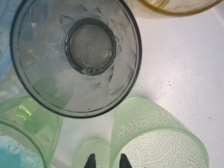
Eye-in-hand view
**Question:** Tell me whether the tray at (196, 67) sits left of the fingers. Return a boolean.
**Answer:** false

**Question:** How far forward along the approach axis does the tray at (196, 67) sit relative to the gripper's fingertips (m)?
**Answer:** 0.09 m

